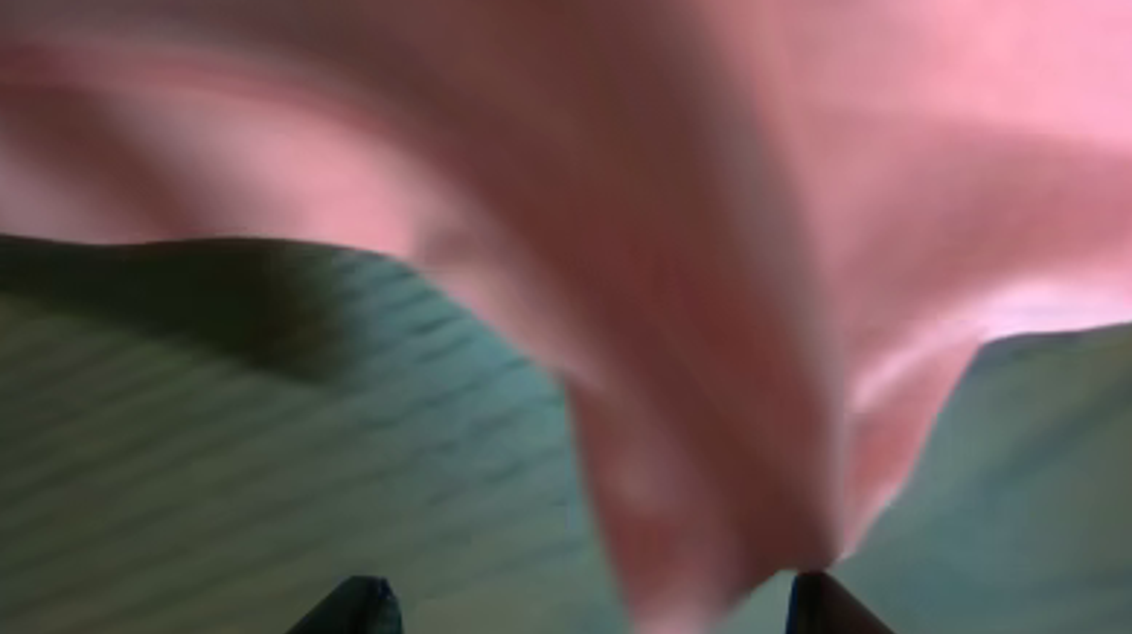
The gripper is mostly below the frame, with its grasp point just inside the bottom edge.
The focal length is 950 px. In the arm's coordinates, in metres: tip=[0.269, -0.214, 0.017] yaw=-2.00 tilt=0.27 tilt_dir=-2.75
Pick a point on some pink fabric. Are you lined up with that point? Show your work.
Pink fabric: pixel (827, 68)
Spot straight below the gripper: (520, 424)
Gap right in the image ≈ 0.033 m
Gap up in the image ≈ 0.044 m
Image right, in the arm's axes = (cos(yaw), sin(yaw)) = (cos(-2.00), sin(-2.00)) = (-0.416, -0.909)
Image up, in the arm's axes = (-sin(yaw), cos(yaw)) = (0.909, -0.416)
Move = gap right × image right + gap up × image up = 0.033 × (-0.416, -0.909) + 0.044 × (0.909, -0.416) = (0.026, -0.048) m
Goal = tip + move = (0.269, -0.214) + (0.026, -0.048) = (0.295, -0.262) m
Distance to move = √(0.026² + (-0.048)²) = 0.055 m
Lined up (within 0.02 m)? 0.055 ≥ 0.02, so no
